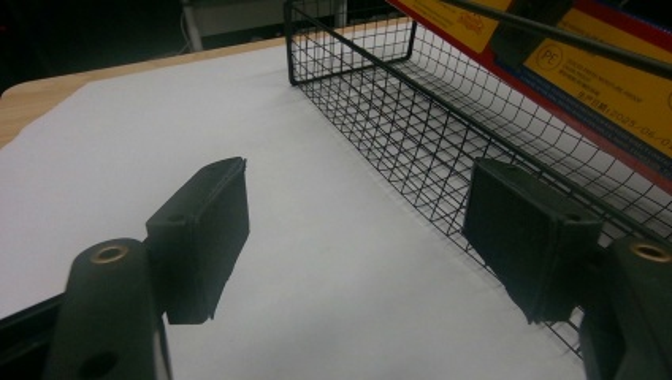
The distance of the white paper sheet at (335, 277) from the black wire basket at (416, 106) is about 200 millimeters.
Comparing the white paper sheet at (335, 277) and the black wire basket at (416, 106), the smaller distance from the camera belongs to the white paper sheet.
